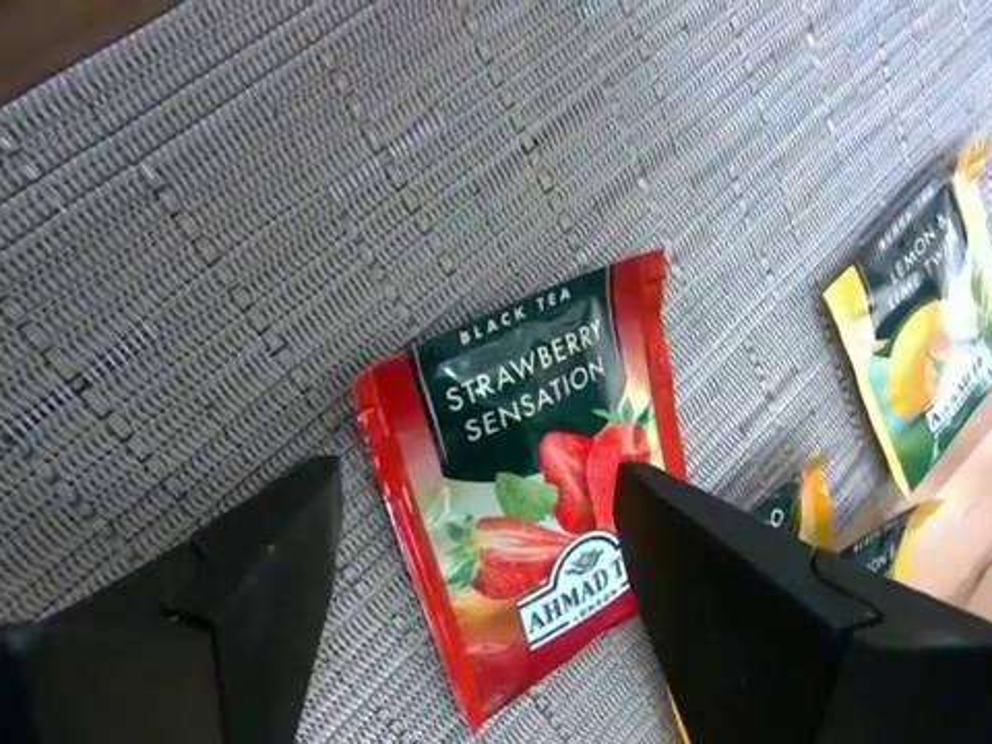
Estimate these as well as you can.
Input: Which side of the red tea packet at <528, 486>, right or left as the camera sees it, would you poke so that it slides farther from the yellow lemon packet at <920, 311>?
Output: Right
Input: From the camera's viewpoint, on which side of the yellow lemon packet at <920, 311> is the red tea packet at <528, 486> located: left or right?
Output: Left
